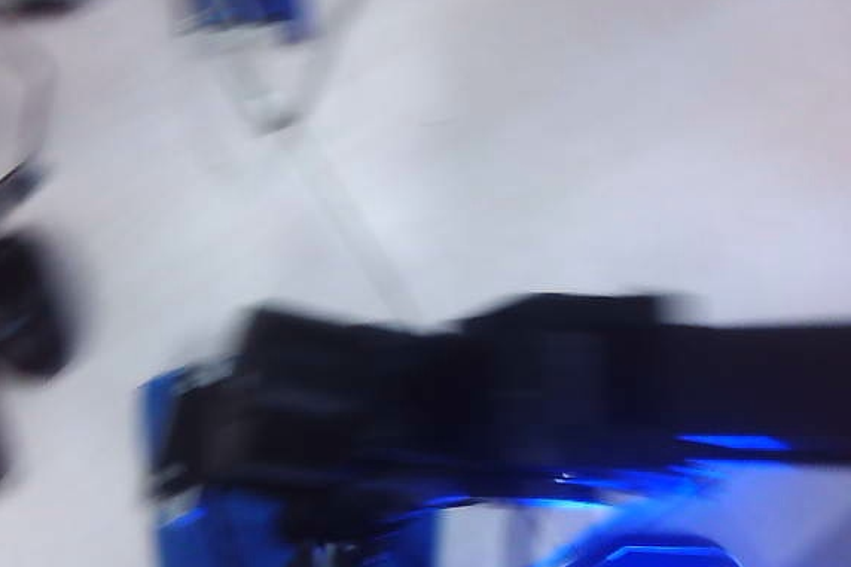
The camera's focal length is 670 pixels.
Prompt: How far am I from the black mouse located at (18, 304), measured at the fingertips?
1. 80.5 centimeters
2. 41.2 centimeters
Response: 2

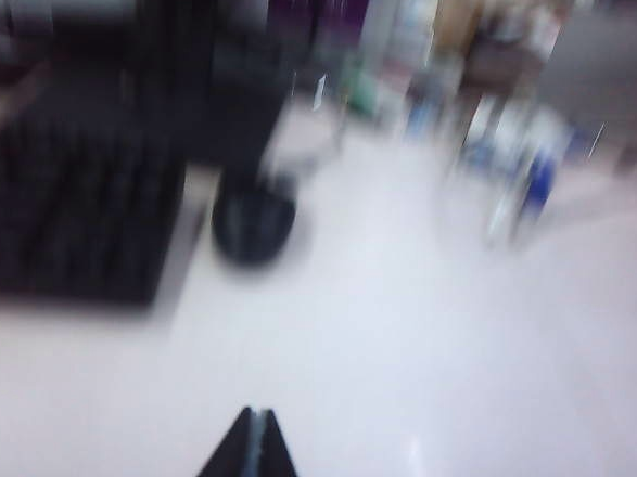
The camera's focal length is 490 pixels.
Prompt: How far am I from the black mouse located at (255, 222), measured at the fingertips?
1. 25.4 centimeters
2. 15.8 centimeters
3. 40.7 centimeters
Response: 1

